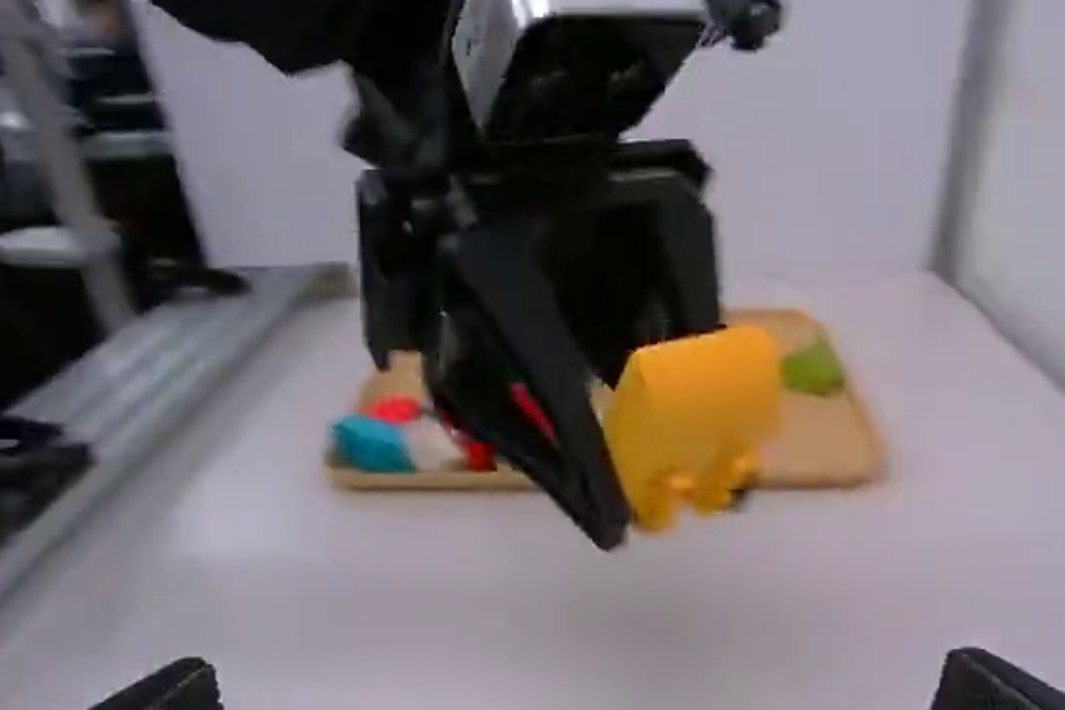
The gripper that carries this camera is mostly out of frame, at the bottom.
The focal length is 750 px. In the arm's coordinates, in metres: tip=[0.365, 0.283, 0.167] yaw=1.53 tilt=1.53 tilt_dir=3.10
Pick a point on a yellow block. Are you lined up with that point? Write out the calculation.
Yellow block: pixel (690, 417)
Going straight down, the gripper lands: below the picture
Offset right in the picture ~ 0.022 m
Offset up in the picture ~ 0.065 m
Picture right, in the arm's axes = (cos(yaw), sin(yaw)) = (cos(1.53), sin(1.53)) = (0.041, 0.999)
Picture up, in the arm's axes = (-sin(yaw), cos(yaw)) = (-0.999, 0.041)
Move = offset right * picture right + offset up * picture up = 0.022 * (0.041, 0.999) + 0.065 * (-0.999, 0.041) = (-0.064, 0.025) m
New position = tip + move = (0.365, 0.283) + (-0.064, 0.025) = (0.301, 0.308) m
Length of the move = sqrt((-0.064)**2 + 0.025**2) = 0.069 m
Lined up (within 0.02 m)? 0.069 >= 0.02, so no
